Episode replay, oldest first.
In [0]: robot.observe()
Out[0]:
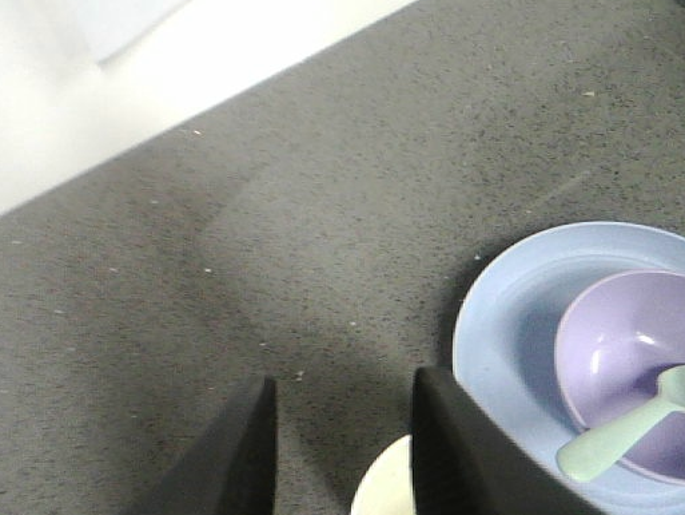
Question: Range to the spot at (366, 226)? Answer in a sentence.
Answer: Its depth is about 532 millimetres.

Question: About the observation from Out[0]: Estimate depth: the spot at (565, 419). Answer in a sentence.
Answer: The camera is 437 millimetres from the spot at (565, 419).

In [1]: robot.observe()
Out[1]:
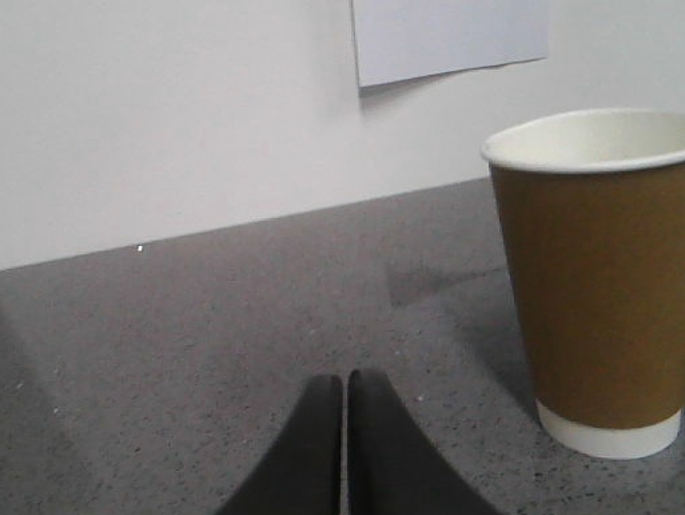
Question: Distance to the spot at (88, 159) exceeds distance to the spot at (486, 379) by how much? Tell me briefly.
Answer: About 298 millimetres.

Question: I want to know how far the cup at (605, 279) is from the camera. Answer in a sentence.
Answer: It's 235 millimetres away.

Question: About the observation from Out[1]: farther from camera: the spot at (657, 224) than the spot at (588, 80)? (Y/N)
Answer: N

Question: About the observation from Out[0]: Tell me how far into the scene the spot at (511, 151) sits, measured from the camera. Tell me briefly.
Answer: About 556 millimetres from the camera.

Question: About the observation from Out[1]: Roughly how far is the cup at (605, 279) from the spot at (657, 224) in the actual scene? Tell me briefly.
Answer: About 26 millimetres.

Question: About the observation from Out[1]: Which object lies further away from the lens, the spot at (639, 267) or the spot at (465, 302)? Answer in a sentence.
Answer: The spot at (465, 302) sits farther back.

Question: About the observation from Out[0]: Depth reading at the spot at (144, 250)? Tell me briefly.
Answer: About 540 millimetres from the camera.

